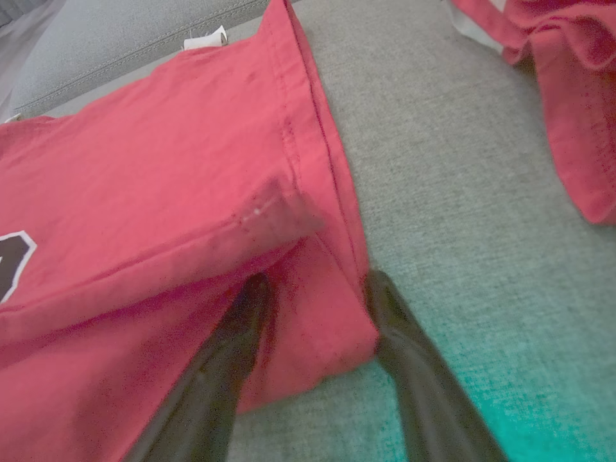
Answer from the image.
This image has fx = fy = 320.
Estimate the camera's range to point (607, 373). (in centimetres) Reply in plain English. In this image, the depth of point (607, 373) is roughly 7.2 cm.
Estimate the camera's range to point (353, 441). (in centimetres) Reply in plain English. In this image, the depth of point (353, 441) is roughly 7.9 cm.
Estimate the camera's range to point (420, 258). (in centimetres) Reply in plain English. In this image, the depth of point (420, 258) is roughly 9.9 cm.
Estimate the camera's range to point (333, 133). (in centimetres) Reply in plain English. In this image, the depth of point (333, 133) is roughly 13.4 cm.
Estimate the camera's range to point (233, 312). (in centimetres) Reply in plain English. In this image, the depth of point (233, 312) is roughly 8.9 cm.
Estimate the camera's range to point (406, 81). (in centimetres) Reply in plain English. In this image, the depth of point (406, 81) is roughly 14.7 cm.
